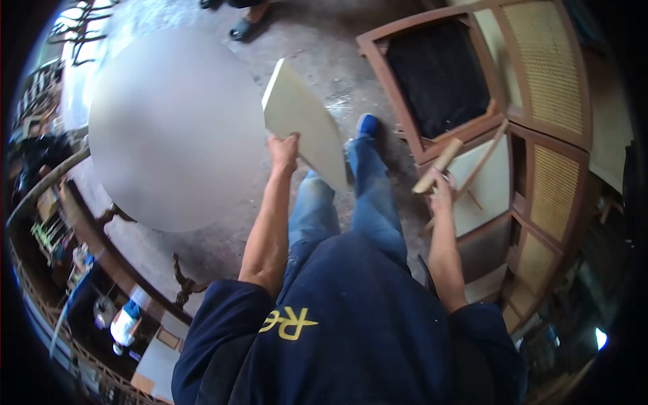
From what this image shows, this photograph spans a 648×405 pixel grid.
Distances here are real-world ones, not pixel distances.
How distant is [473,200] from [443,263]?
54.1 cm

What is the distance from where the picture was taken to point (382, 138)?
1.091m

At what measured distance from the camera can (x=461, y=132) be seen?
1.918ft

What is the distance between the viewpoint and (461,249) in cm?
86.3

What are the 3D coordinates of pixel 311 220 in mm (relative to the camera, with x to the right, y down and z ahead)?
(-29, 76, 612)

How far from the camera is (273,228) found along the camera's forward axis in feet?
1.311

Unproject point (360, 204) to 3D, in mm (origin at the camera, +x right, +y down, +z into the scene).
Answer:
(127, 34, 662)

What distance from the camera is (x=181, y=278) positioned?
5.403 ft

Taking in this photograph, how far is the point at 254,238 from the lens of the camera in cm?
38.8

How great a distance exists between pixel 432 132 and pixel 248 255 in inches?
26.77

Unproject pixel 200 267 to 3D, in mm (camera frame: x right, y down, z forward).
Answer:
(-1320, 802, 1888)

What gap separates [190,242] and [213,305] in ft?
6.161

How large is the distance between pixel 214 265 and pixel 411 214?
1.861 meters

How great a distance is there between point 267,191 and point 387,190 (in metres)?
0.422

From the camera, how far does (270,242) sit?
384 millimetres

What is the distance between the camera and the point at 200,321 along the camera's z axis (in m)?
0.196

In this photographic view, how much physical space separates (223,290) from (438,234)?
0.460 metres

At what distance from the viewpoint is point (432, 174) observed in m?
0.531
